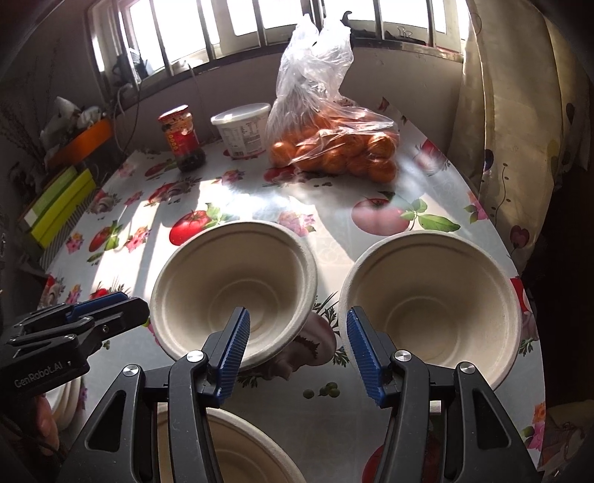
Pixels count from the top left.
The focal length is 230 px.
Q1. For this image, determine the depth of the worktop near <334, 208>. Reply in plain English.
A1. I'd say 10.6in.

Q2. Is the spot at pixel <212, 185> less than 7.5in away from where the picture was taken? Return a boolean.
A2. false

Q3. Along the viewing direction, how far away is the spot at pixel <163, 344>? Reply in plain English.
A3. Maybe 5.0in.

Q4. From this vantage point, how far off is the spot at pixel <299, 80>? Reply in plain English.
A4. The camera is 10.2in from the spot at pixel <299, 80>.

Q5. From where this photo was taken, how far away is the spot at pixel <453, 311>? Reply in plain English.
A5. Close to 6.0in.

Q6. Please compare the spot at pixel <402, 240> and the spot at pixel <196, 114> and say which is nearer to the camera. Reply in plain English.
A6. The closer one is the spot at pixel <402, 240>.

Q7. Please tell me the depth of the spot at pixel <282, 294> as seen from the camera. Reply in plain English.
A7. Estimated at 7.4in.

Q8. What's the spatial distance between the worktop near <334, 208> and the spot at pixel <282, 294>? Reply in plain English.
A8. Estimated: 5.2in.

